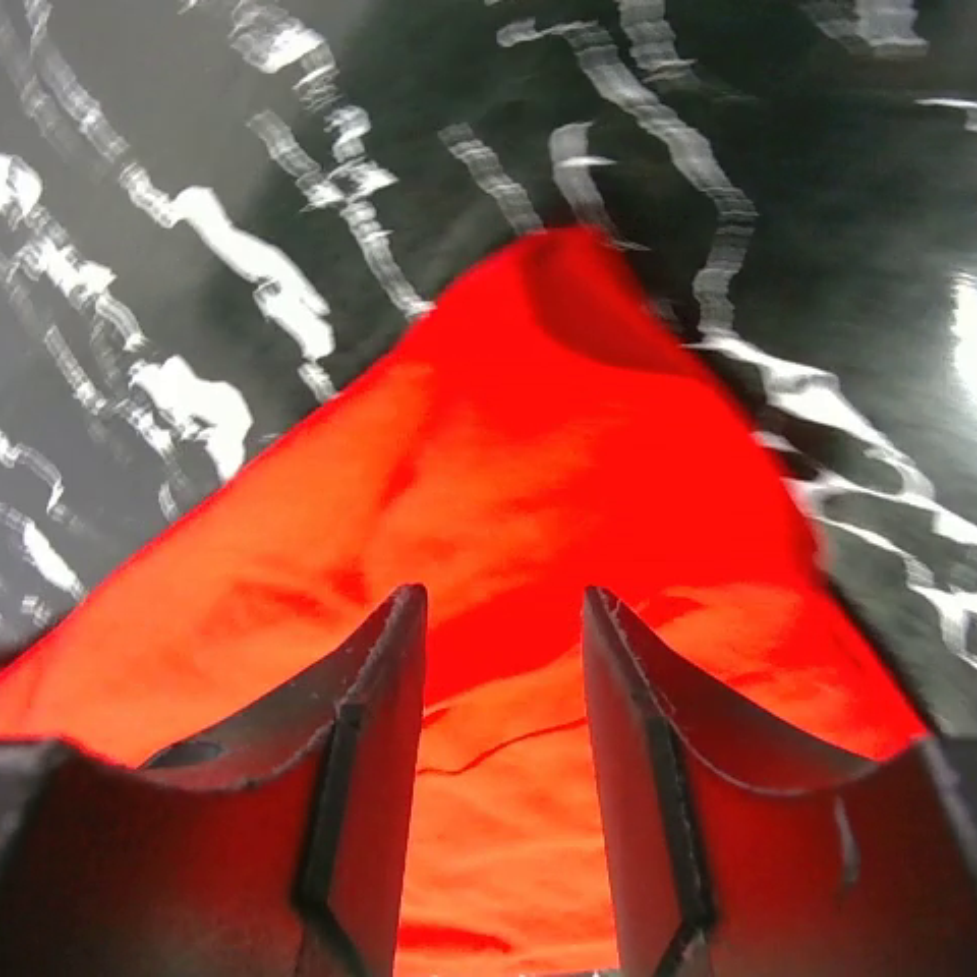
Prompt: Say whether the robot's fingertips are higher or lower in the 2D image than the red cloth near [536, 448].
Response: lower

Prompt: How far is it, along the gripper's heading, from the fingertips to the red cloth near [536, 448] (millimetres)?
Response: approximately 52 mm

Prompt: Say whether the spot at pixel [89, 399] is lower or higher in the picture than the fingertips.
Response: higher

